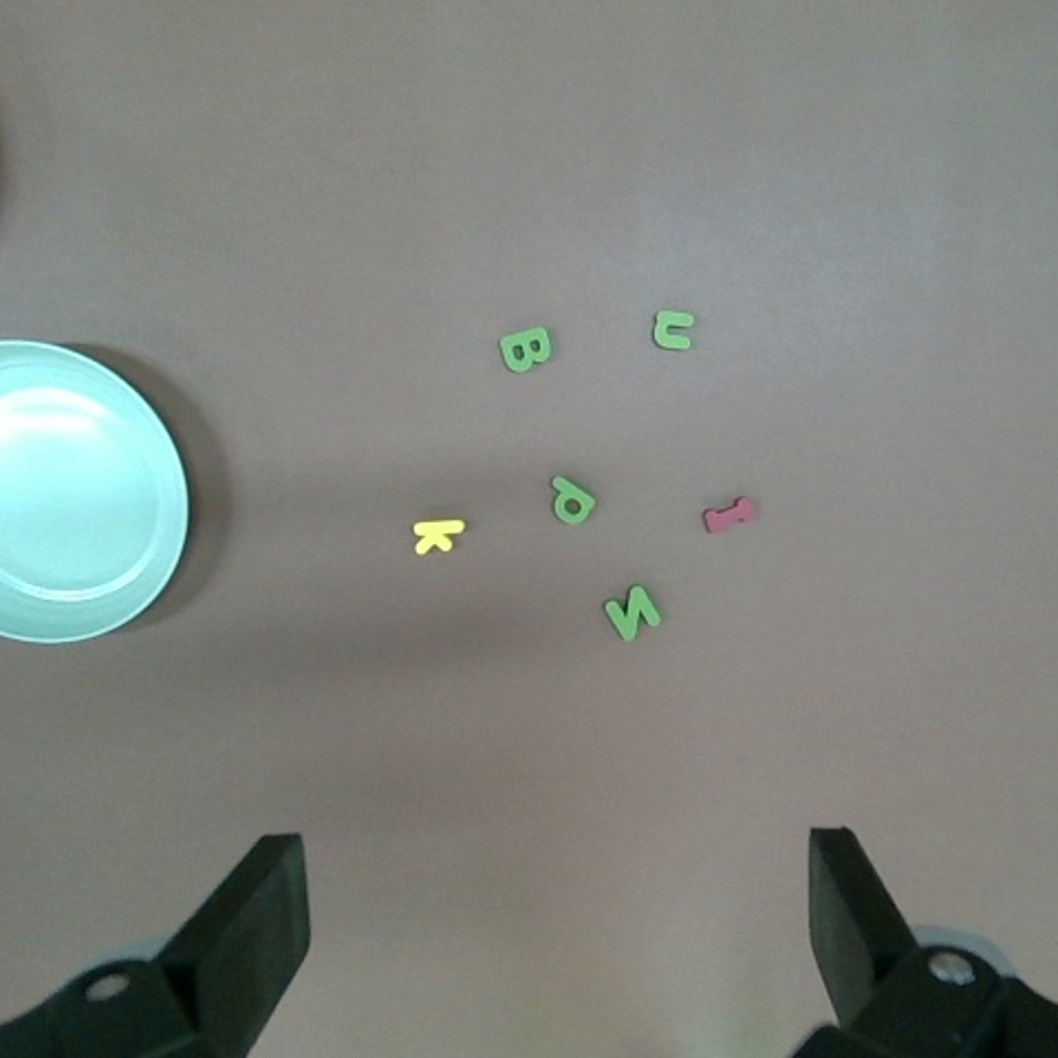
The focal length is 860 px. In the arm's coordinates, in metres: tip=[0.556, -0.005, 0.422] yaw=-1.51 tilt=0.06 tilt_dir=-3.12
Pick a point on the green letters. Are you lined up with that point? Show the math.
Green letters: pixel (571, 501)
Going straight down, the gripper lands at: (594, 510)
Gap right in the picture ~ -0.015 m
Gap up in the picture ~ 0.006 m
Picture right, in the arm's axes = (cos(yaw), sin(yaw)) = (cos(-1.51), sin(-1.51)) = (0.061, -0.998)
Picture up, in the arm's axes = (-sin(yaw), cos(yaw)) = (0.998, 0.061)
Move = gap right * picture right + gap up * picture up = -0.015 * (0.061, -0.998) + 0.006 * (0.998, 0.061) = (0.005, 0.015) m
Target = tip + move = (0.556, -0.005) + (0.005, 0.015) = (0.561, 0.010) m
Distance to move = sqrt(0.005**2 + 0.015**2) = 0.016 m
Lined up (within 0.02 m)? 0.016 < 0.02, so yes
